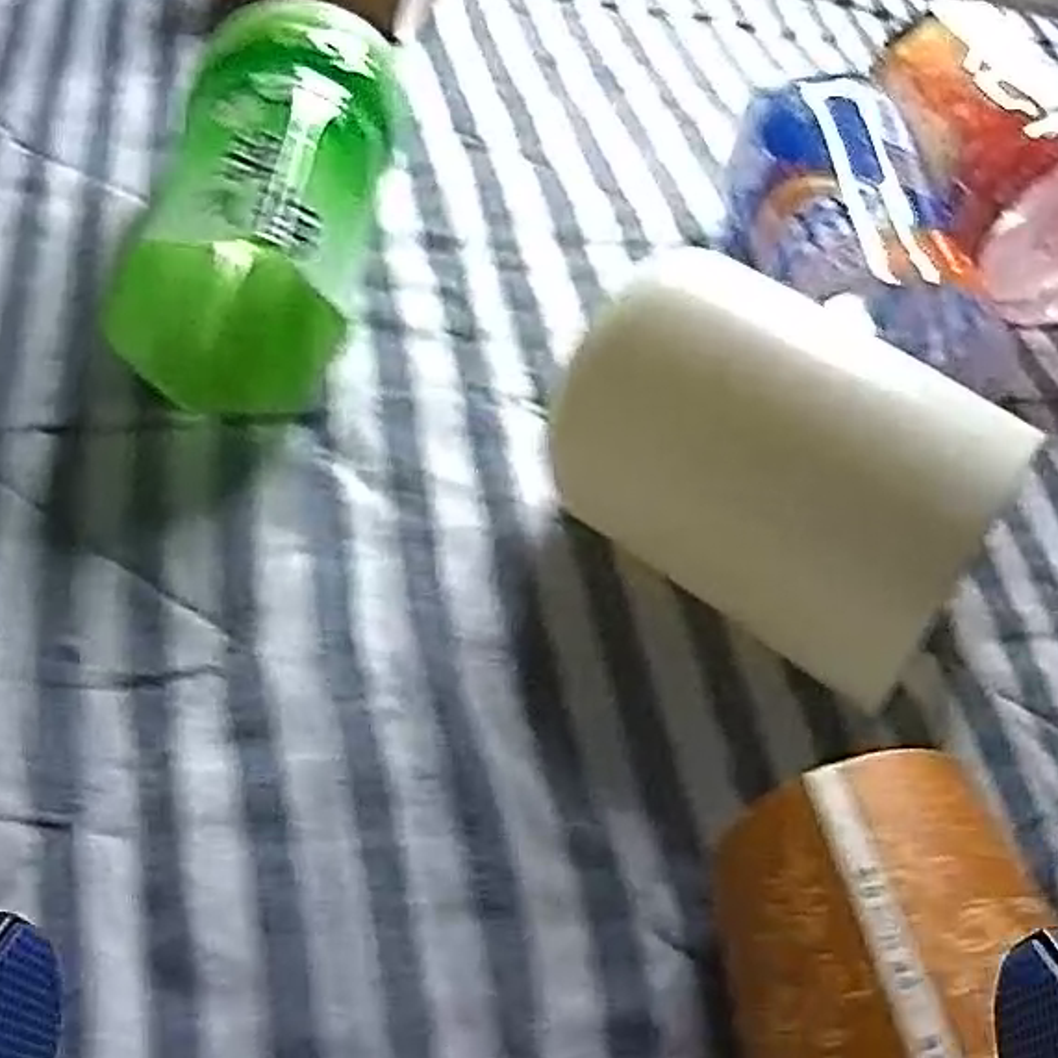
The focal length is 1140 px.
**Question:** Fingers open to 6 centimetres. Is the white cup at (734, 432) too wide for them? (yes/no)
**Answer:** yes

**Question:** So in this shot, is the brown paper cup at (869, 892) right or left of the green bottle at (230, 297)?
**Answer:** right

**Question:** To place the green bottle at (230, 297) at the brown paper cup at (869, 892), would a person move it down or up in the picture?
**Answer:** down

